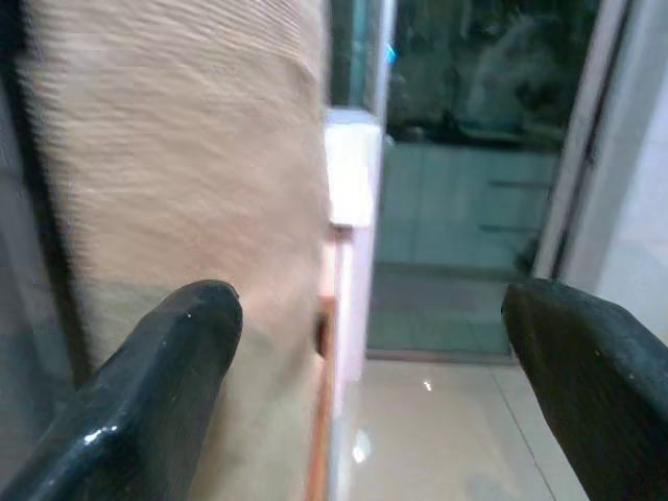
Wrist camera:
The photo places the surface at 616,41 at a depth of 40.7 inches.
Between the surface at 593,105 and the surface at 609,448, the one that lies farther from the camera is the surface at 593,105.
The distance between the lens and the surface at 611,70 is 41.4 inches.
For the surface at 603,80 versus the surface at 518,297, the deeper object is the surface at 603,80.
The depth at the surface at 394,36 is 41.6 inches.
